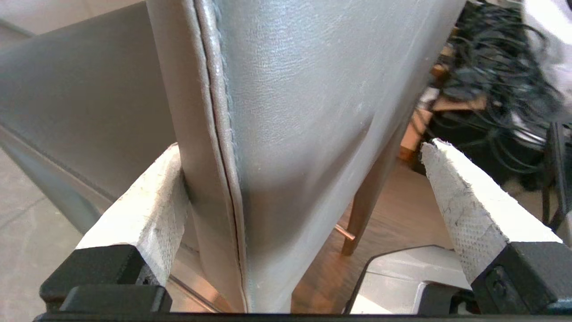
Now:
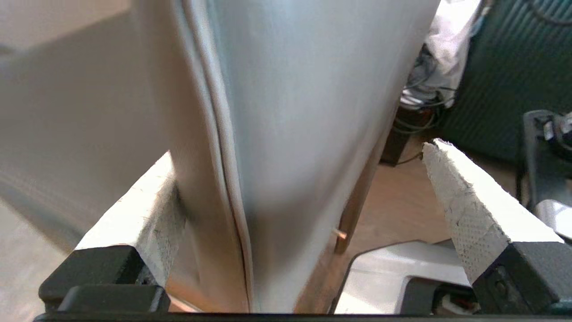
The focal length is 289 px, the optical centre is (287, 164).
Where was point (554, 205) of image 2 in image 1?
out of view
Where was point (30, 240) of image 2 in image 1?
hidden
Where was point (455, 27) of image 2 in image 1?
out of view
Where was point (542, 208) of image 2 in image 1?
out of view
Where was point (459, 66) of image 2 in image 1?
out of view
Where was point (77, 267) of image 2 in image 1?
on the gripper
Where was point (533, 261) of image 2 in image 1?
on the gripper
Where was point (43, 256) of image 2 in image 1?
hidden
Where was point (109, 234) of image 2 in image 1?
on the gripper
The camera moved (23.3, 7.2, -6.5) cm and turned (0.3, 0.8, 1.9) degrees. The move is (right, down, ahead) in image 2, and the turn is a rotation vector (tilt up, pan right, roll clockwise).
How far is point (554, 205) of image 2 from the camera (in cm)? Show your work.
In image 1: out of view, so can't triangulate
Depth ≈ 36.0 cm
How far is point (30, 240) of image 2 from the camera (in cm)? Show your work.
In image 1: hidden, so can't triangulate
Depth ≈ 78.8 cm
